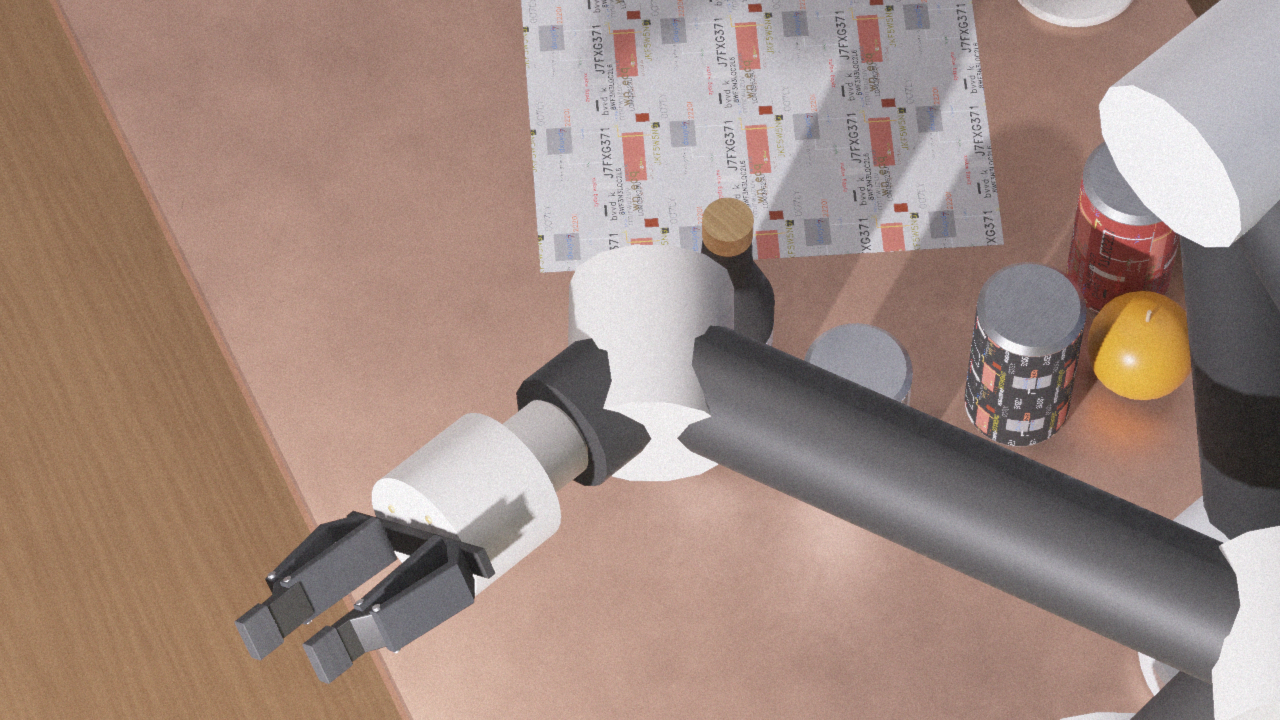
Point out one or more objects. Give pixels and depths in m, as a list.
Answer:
- can [1024, 353]: 2.649 m

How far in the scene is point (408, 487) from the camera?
233.9 cm

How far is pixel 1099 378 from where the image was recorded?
2751mm

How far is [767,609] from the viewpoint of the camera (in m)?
2.697

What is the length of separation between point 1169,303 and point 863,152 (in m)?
0.241

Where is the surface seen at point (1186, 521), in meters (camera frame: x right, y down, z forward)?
(0.314, 0.093, 2.535)

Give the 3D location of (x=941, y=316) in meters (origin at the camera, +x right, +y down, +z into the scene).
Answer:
(0.191, -0.028, 2.799)

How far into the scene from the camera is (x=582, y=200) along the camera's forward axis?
284.1 cm

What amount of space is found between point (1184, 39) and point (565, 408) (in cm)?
39.5

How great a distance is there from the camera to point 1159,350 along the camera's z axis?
107.11 inches

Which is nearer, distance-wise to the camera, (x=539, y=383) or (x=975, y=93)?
(x=539, y=383)

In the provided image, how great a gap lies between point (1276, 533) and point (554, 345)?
64.2cm

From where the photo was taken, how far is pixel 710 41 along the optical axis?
2.902 meters

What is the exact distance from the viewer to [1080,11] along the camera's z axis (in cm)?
290.5

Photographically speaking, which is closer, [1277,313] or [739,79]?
[1277,313]

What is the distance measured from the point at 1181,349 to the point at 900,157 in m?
0.245

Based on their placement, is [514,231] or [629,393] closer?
[629,393]

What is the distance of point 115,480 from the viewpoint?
3557 millimetres
